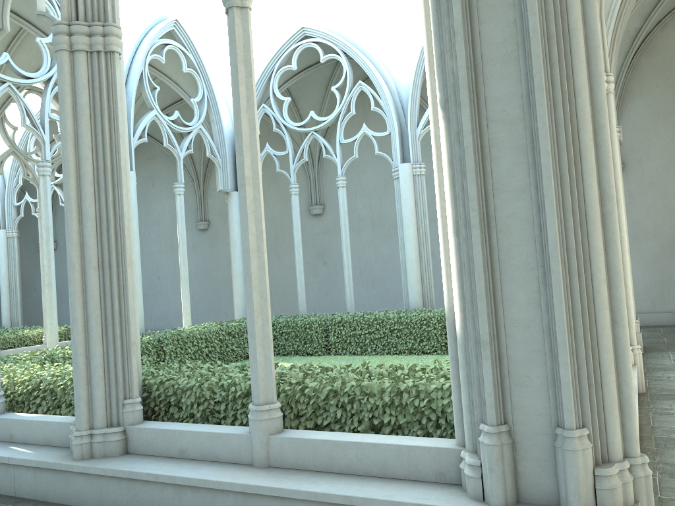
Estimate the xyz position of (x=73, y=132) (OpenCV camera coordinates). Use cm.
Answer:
(-226, -103, 501)

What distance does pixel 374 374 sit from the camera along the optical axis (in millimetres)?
4760

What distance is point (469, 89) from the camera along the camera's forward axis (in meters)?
3.38

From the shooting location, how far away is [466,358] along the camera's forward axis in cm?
356

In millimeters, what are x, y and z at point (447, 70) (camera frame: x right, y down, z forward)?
(663, -1094, 3510)

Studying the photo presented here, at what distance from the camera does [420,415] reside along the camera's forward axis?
4.26m

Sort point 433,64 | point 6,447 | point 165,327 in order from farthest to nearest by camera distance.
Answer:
point 165,327 > point 6,447 > point 433,64

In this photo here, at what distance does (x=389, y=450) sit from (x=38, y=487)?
10.4 ft

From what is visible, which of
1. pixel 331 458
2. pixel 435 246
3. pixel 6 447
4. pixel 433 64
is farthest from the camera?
pixel 435 246

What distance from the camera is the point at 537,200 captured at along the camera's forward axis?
327cm

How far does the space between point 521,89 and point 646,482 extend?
7.51 feet

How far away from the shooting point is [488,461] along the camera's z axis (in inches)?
129

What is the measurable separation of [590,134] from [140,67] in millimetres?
10781

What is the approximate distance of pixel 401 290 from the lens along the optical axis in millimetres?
17298

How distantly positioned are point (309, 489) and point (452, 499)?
3.03 ft

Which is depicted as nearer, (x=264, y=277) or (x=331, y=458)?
(x=331, y=458)

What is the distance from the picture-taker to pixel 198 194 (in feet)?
67.4

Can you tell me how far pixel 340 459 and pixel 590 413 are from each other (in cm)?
169

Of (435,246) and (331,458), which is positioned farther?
(435,246)

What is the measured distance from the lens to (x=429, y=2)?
12.4 feet

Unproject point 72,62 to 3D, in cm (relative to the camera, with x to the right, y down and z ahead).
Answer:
(-229, -165, 506)

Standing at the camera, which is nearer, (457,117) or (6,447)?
(457,117)

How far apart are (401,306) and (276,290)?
439 cm
